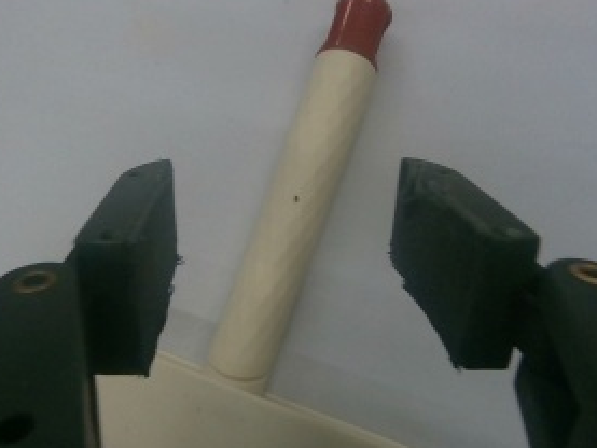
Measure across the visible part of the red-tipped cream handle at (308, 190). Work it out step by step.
True size ≈ 2.0 cm
Endpoints: (274, 178), (331, 198)
Size in pixels = √((331 − 274)² + (198 − 178)²) = 60 px
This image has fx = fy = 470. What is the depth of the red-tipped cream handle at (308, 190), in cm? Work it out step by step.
Depth = focal length × true size / size in pixels = 470 × 2.0 / 60 = 15.7 cm
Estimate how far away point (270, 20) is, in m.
0.199
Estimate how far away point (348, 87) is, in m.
0.164
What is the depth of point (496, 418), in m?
0.142
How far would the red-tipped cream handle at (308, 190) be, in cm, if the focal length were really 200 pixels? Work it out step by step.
Depth = focal length × true size / size in pixels = 200 × 2.0 / 60 = 6.7 cm
